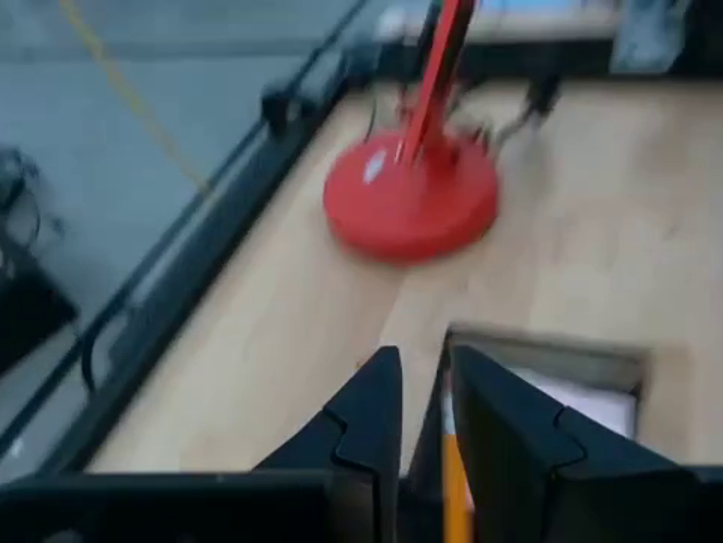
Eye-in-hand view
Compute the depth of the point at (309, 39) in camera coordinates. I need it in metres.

2.782 metres

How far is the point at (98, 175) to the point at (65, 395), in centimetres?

119.3 centimetres

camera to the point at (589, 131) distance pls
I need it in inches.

17.1 inches

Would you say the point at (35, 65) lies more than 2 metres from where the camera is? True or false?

True

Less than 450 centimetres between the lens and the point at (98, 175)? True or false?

True

